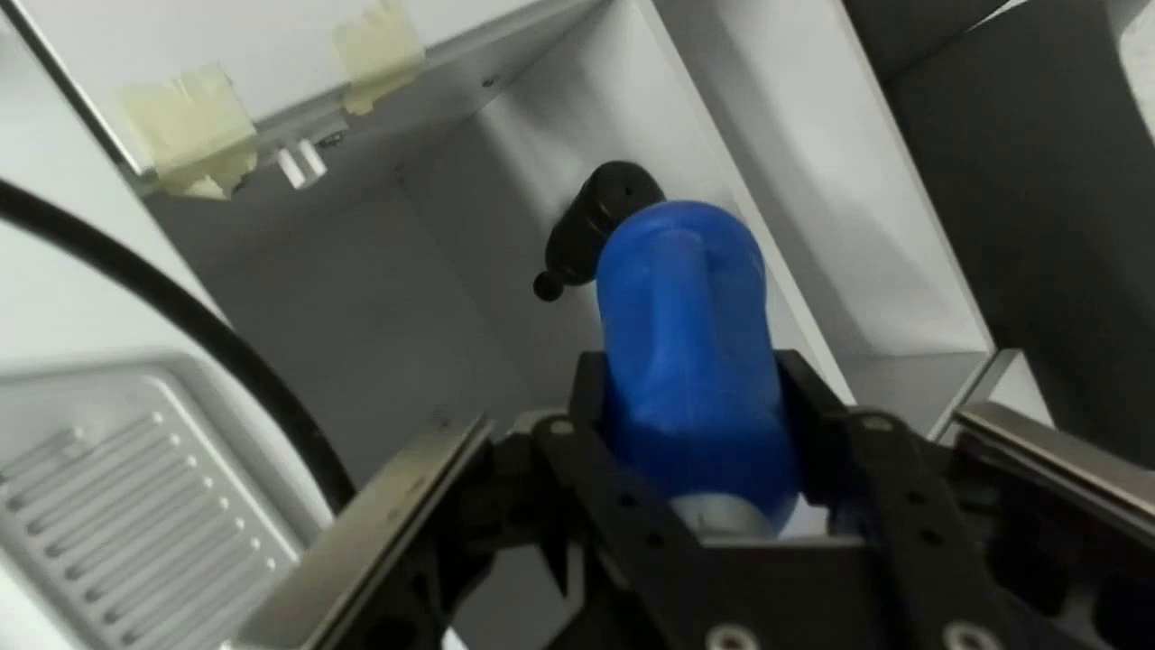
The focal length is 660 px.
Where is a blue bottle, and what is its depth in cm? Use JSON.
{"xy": [696, 416], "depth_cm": 13.0}
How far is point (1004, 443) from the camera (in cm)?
11.6
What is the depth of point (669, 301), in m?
0.155
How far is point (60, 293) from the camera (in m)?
0.133
